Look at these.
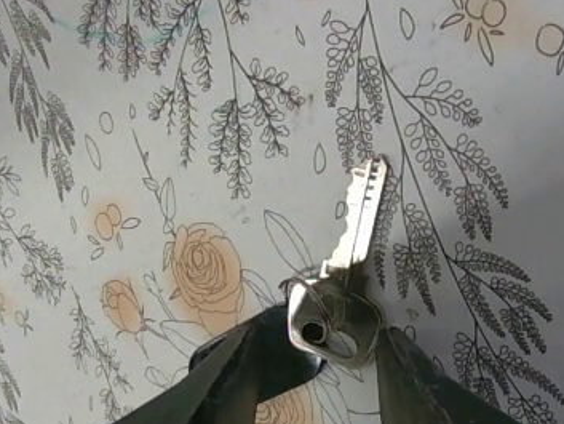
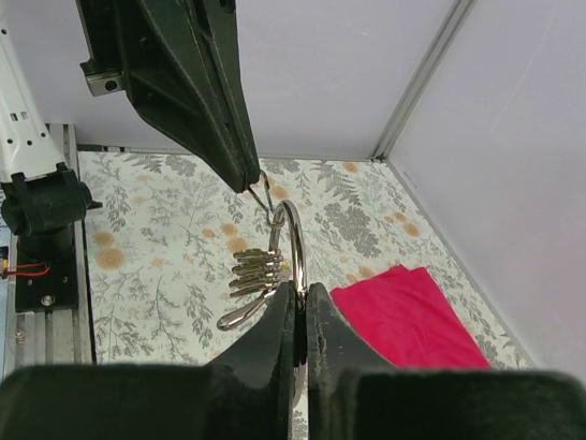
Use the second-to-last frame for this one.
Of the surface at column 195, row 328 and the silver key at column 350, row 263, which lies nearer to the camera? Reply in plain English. I'd say the silver key at column 350, row 263.
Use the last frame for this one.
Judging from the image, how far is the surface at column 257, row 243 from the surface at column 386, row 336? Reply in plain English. About 0.269 m.
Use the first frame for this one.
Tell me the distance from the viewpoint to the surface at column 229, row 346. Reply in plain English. About 0.127 m from the camera.
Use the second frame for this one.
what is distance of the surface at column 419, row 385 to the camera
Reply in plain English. About 0.032 m.
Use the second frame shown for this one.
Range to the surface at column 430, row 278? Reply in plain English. Approximately 0.779 m.
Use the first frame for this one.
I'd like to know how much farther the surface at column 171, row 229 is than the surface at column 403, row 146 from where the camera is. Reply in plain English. Just about 0.044 m.
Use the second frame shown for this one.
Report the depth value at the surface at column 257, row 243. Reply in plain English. Its depth is about 0.739 m.
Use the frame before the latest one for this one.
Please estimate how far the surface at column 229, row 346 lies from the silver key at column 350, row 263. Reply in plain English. Best guess: 0.040 m.
